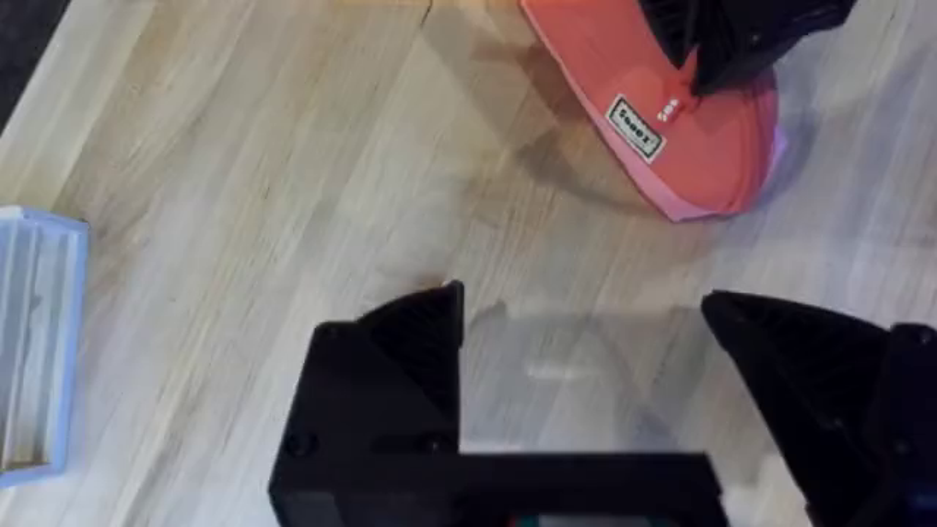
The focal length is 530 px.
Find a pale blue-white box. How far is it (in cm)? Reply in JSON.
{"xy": [30, 352], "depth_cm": 37.0}
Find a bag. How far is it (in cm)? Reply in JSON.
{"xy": [688, 133], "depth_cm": 25.7}
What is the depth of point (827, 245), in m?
0.295
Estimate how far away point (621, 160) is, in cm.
30.5
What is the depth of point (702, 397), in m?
0.293
